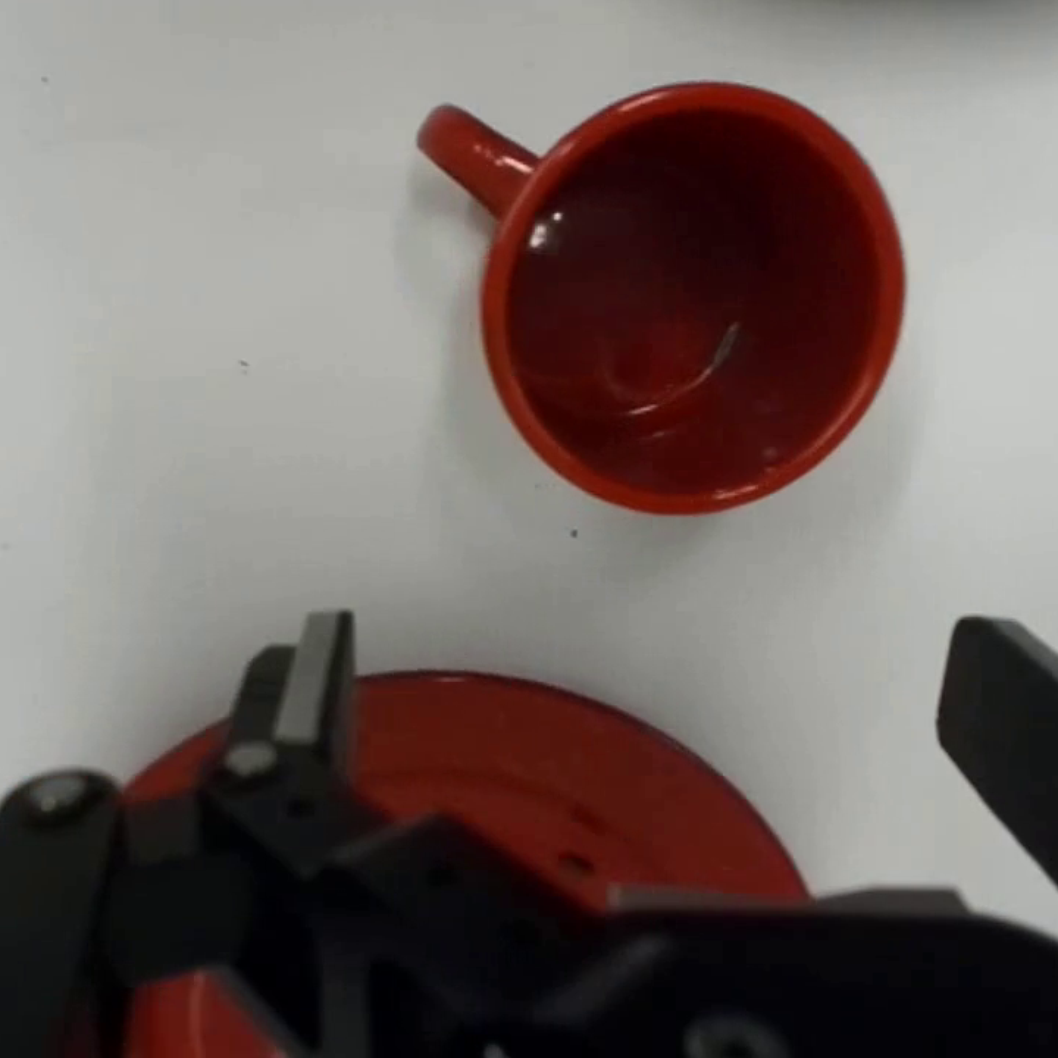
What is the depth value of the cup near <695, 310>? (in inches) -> The camera is 12.0 inches from the cup near <695, 310>.
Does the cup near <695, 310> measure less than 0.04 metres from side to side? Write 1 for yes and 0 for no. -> 0
